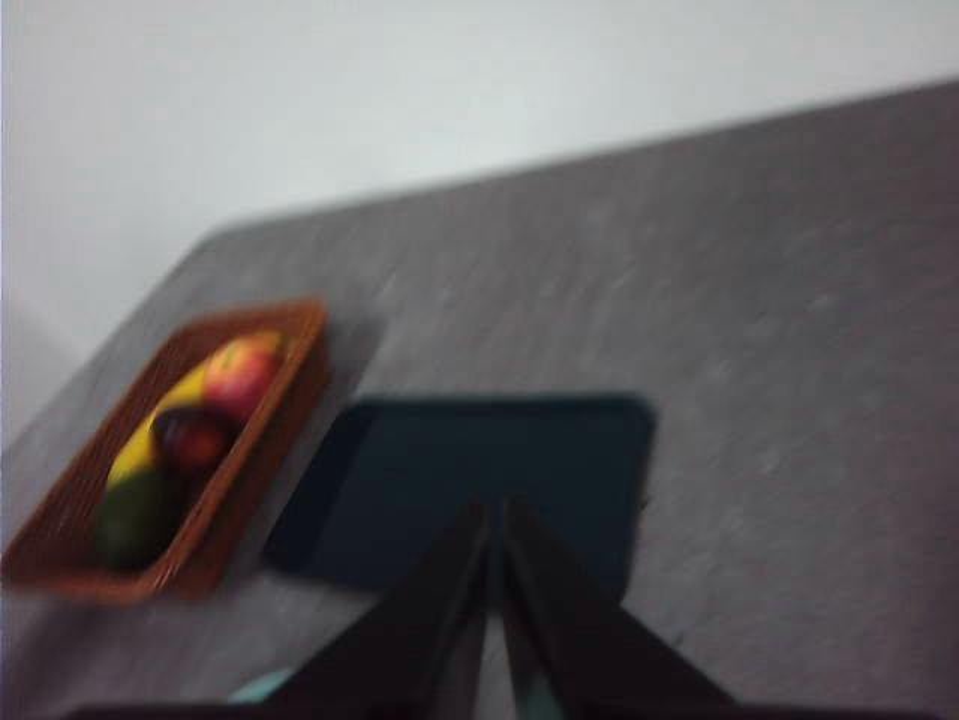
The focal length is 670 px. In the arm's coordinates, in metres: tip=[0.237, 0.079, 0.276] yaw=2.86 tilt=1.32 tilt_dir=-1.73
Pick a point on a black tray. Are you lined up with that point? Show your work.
Black tray: pixel (451, 467)
Going straight down, the gripper lands: below the picture
Error right in the picture ≈ -0.136 m
Error up in the picture ≈ 0.264 m
Picture right, in the arm's axes = (cos(yaw), sin(yaw)) = (cos(2.86), sin(2.86)) = (-0.961, 0.278)
Picture up, in the arm's axes = (-sin(yaw), cos(yaw)) = (-0.278, -0.961)
Move = error right * picture right + error up * picture up = -0.136 * (-0.961, 0.278) + 0.264 * (-0.278, -0.961) = (0.057, -0.292) m
New position = tip + move = (0.237, 0.079) + (0.057, -0.292) = (0.294, -0.213) m
Length of the move = sqrt(0.057^2 + (-0.292)^2) = 0.298 m
Lined up (within 0.02 m)? 0.298 >= 0.02, so no
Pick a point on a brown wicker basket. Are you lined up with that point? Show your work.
Brown wicker basket: pixel (227, 525)
Going straight down, the gripper lands: below the picture
Error right in the picture ≈ -0.304 m
Error up in the picture ≈ 0.245 m
Picture right, in the arm's axes = (cos(yaw), sin(yaw)) = (cos(2.86), sin(2.86)) = (-0.961, 0.278)
Picture up, in the arm's axes = (-sin(yaw), cos(yaw)) = (-0.278, -0.961)
Move = error right * picture right + error up * picture up = -0.304 * (-0.961, 0.278) + 0.245 * (-0.278, -0.961) = (0.224, -0.320) m
New position = tip + move = (0.237, 0.079) + (0.224, -0.320) = (0.461, -0.241) m
Length of the move = sqrt(0.224^2 + (-0.320)^2) = 0.391 m
Lined up (within 0.02 m)? 0.391 >= 0.02, so no
